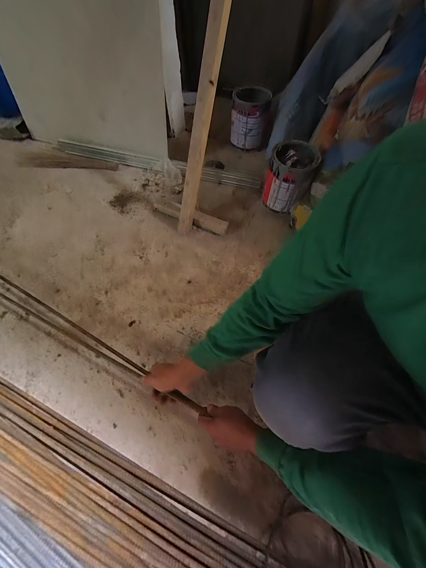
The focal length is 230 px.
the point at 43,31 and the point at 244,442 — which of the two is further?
the point at 43,31

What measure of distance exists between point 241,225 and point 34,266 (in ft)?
2.447

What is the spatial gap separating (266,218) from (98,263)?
2.129 feet

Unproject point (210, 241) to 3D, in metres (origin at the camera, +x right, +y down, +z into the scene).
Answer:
(-0.006, -0.161, 0.842)

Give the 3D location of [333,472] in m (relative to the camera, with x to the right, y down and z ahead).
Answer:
(0.167, 0.258, 0.320)

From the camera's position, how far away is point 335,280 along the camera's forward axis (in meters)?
0.274

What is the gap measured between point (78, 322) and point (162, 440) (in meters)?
0.407

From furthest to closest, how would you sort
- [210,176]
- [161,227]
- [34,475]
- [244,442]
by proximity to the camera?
[210,176] > [161,227] > [34,475] > [244,442]

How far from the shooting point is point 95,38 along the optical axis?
0.798 metres

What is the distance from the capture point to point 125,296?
73.5 centimetres

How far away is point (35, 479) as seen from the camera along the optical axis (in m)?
0.503

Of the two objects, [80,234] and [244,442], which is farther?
[80,234]

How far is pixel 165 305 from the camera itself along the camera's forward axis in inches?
28.69

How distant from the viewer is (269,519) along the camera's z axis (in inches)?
19.69

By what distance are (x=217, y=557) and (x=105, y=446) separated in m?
0.320

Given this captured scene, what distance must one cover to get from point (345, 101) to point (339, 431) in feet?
3.158

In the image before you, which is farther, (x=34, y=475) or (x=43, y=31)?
(x=43, y=31)

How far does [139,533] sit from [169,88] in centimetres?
138.6

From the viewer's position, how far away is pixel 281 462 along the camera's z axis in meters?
0.370

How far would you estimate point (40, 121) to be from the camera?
1.056m

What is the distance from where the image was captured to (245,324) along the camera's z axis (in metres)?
0.426

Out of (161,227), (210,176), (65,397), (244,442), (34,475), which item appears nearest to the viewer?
(244,442)

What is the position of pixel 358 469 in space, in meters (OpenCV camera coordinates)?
(0.195, 0.247, 0.310)
